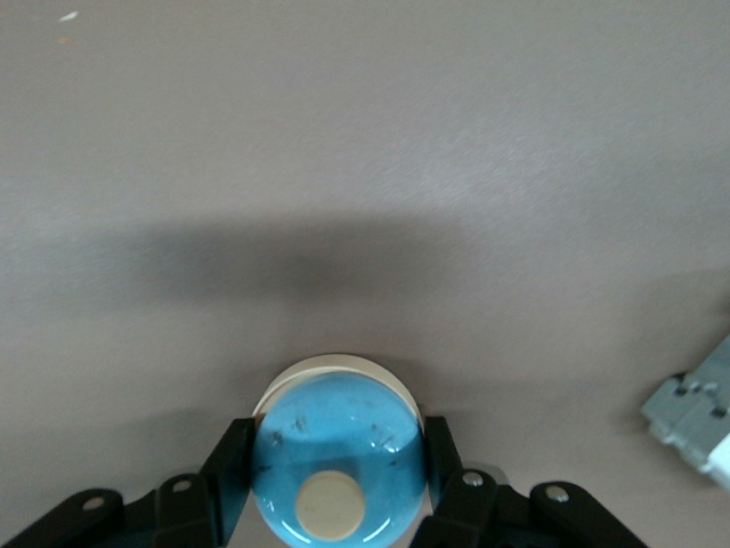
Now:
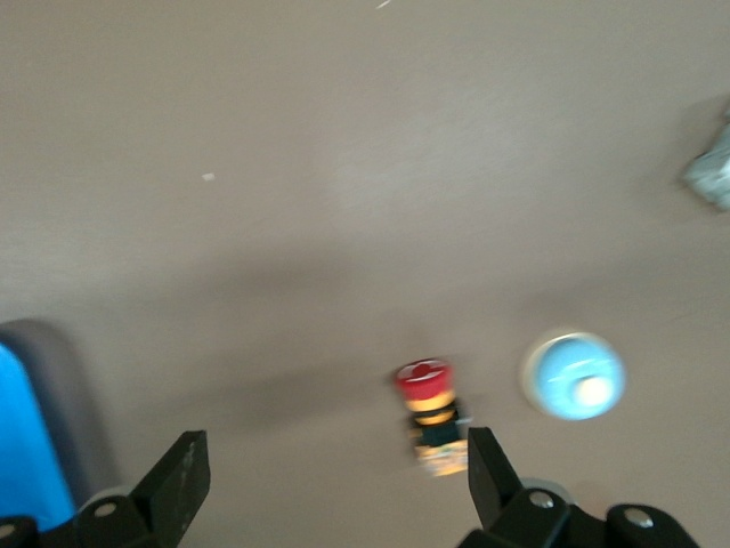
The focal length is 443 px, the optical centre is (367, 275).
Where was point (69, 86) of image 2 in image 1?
out of view
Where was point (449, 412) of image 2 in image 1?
out of view
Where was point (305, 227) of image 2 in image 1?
out of view
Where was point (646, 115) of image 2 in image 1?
[578, 284]
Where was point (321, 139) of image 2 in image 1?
out of view
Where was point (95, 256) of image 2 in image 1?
out of view
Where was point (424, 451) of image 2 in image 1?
out of view
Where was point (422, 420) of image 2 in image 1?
out of view
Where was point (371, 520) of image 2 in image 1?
out of view
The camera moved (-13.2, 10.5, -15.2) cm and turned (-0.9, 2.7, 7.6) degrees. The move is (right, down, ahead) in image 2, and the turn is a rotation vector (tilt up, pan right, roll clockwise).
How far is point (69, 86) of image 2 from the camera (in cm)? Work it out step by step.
In image 1: out of view, so can't triangulate
Depth by eye ≈ 29.9 cm
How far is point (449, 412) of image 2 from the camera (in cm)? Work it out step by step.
In image 1: out of view, so can't triangulate
Depth by eye ≈ 31.2 cm
